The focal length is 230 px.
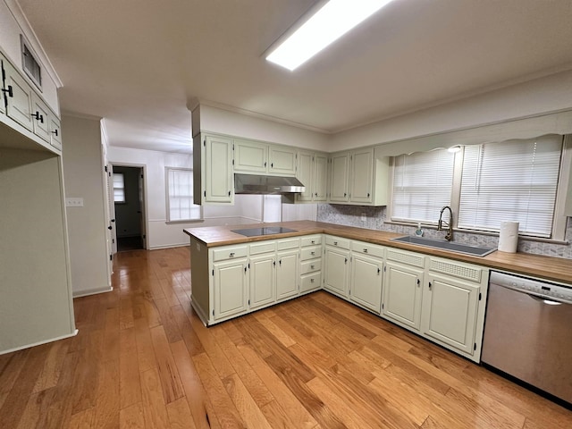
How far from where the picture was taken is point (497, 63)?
180 cm

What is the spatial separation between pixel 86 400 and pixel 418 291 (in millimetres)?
2938

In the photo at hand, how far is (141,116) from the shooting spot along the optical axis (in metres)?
3.20

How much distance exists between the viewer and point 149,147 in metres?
5.24

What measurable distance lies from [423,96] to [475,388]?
104 inches

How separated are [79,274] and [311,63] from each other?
394 cm

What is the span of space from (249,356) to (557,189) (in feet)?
10.4

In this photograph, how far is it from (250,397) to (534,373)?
7.02ft

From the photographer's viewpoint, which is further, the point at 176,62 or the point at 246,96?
the point at 246,96

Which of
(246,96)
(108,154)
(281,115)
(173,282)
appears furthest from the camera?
(108,154)

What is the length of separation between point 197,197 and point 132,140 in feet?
9.59

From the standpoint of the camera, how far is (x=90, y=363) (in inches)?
79.2

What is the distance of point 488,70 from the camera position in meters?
1.90

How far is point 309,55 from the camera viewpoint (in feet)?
5.48

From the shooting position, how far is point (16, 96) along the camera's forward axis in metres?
1.34

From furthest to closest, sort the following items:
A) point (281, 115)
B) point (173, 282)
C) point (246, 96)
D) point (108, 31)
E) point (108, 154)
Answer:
point (108, 154), point (173, 282), point (281, 115), point (246, 96), point (108, 31)

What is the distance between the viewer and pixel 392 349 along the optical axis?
2256 mm

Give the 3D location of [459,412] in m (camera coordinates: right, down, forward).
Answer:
(1.20, 1.36, 1.61)

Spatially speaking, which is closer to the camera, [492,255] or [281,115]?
[492,255]

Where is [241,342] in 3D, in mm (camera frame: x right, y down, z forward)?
(-440, 1275, 2326)

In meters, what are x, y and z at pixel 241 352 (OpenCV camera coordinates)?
(-0.41, 1.29, 2.18)

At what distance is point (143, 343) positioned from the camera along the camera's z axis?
2.29 m

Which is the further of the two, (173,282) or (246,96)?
(173,282)
